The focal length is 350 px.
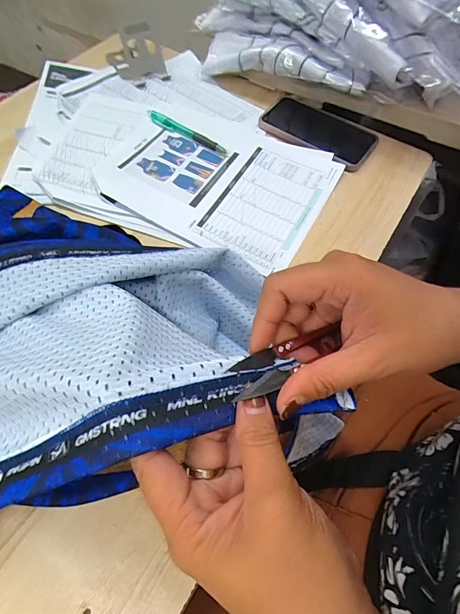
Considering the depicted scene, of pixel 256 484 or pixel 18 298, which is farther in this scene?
pixel 18 298

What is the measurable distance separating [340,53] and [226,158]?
0.201m

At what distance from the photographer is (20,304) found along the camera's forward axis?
10.22 inches

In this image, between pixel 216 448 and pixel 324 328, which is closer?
pixel 216 448

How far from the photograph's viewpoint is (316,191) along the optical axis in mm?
462

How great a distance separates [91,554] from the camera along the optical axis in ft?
0.899

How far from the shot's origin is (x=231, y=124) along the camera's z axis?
526 mm

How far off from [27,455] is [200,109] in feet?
1.746

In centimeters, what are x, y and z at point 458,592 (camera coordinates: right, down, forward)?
(10.7, 13.3, 16.2)

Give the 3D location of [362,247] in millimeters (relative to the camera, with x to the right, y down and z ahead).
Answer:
(165, -75, 431)

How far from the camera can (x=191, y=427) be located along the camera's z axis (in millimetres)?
167

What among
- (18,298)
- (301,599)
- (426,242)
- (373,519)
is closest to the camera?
(301,599)

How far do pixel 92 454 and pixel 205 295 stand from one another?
21.1 cm

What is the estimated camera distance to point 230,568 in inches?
5.43

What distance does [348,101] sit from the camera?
1.659 feet

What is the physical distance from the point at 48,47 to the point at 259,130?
192.4cm

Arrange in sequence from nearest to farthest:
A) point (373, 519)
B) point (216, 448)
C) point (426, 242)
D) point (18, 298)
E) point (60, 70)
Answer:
point (216, 448) < point (18, 298) < point (373, 519) < point (60, 70) < point (426, 242)

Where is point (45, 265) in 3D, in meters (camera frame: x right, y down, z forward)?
(-0.150, -0.034, 0.281)

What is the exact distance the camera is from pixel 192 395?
0.566 ft

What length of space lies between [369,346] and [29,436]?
0.626 ft

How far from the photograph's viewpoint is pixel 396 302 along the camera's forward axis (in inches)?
6.75

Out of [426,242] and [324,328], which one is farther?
[426,242]

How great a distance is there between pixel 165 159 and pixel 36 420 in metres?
0.391
